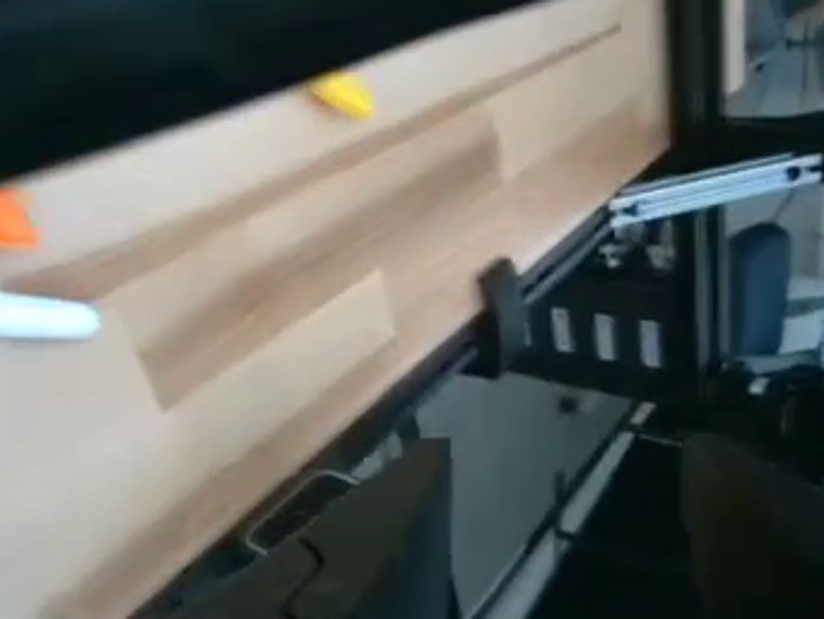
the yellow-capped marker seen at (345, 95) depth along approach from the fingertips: 198 millimeters
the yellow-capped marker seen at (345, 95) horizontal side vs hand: Left
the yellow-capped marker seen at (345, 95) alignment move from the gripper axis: Left: 68 millimeters, up: 42 millimeters
